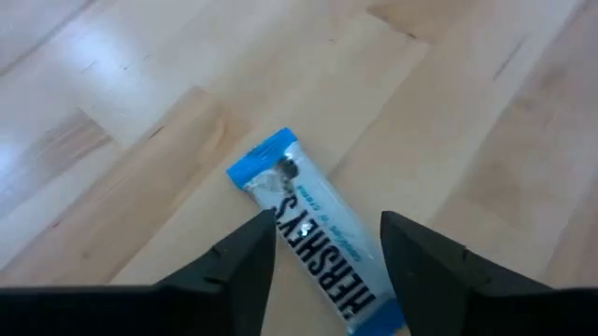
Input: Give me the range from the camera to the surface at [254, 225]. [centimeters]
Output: 9.0cm
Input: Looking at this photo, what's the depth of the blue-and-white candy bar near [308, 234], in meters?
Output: 0.122m
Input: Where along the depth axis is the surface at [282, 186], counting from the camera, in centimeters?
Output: 12.7cm
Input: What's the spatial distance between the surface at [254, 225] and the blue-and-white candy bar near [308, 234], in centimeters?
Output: 3.7cm
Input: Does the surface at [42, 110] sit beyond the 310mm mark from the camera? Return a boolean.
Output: false
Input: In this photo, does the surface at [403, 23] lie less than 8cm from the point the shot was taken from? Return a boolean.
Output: false
